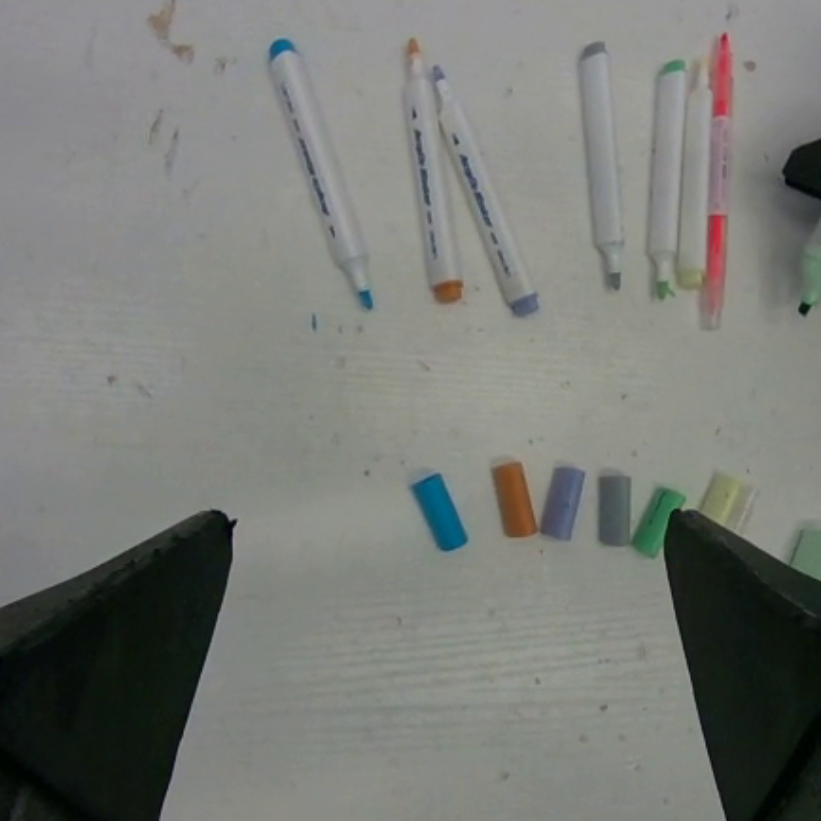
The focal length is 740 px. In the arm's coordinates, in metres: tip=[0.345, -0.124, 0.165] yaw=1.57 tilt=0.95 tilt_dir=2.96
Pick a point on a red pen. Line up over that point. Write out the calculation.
Red pen: at (723, 61)
Where the gripper would land: (377, 495)
Error right in the image ≈ 0.162 m
Error up in the image ≈ 0.208 m
Image right, in the arm's axes = (cos(yaw), sin(yaw)) = (cos(1.57), sin(1.57)) = (0.001, 1.000)
Image up, in the arm's axes = (-sin(yaw), cos(yaw)) = (-1.000, 0.001)
Move = error right * image right + error up * image up = 0.162 * (0.001, 1.000) + 0.208 * (-1.000, 0.001) = (-0.208, 0.162) m
Goal = tip + move = (0.345, -0.124) + (-0.208, 0.162) = (0.137, 0.038) m
Length of the move = sqrt((-0.208)^2 + 0.162^2) = 0.264 m
Lined up before moving (within 0.02 m)? 0.264 >= 0.02, so no
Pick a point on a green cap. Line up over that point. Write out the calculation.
Green cap: at (644, 547)
Where the gripper would land: (377, 495)
Error right in the image ≈ 0.115 m
Error up in the image ≈ -0.024 m
Image right, in the arm's axes = (cos(yaw), sin(yaw)) = (cos(1.57), sin(1.57)) = (0.001, 1.000)
Image up, in the arm's axes = (-sin(yaw), cos(yaw)) = (-1.000, 0.001)
Move = error right * image right + error up * image up = 0.115 * (0.001, 1.000) + (-0.024) * (-1.000, 0.001) = (0.024, 0.115) m
Goal = tip + move = (0.345, -0.124) + (0.024, 0.115) = (0.369, -0.009) m
Length of the move = sqrt(0.024^2 + 0.115^2) = 0.117 m
Lined up before moving (within 0.02 m)? 0.117 >= 0.02, so no
